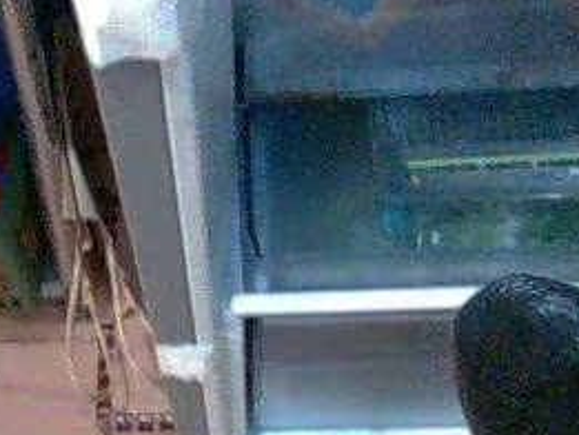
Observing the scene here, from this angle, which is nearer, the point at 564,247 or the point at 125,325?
the point at 564,247

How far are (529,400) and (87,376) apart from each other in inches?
30.80

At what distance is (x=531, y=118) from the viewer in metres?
0.528

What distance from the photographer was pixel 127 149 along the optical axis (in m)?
0.326

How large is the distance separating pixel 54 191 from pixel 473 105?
0.999ft

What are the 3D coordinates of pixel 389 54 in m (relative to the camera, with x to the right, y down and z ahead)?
(0.049, -0.084, 0.487)

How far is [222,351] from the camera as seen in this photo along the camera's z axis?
0.497 meters

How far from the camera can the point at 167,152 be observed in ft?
1.077

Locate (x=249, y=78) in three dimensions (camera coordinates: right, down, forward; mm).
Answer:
(-23, -75, 493)

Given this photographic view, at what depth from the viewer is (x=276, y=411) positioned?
2.192ft

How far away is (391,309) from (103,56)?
0.245m

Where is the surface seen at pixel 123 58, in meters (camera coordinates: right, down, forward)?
(-0.053, -0.051, 0.284)

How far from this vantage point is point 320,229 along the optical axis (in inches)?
19.86

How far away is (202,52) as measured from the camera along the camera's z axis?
32.1 centimetres

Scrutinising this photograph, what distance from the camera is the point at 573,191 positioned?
1.697ft

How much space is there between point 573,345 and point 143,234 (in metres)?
0.302

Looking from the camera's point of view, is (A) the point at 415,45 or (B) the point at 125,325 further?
(B) the point at 125,325

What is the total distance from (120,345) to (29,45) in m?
0.348

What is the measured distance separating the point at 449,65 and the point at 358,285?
12.6 cm

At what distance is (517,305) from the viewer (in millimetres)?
98
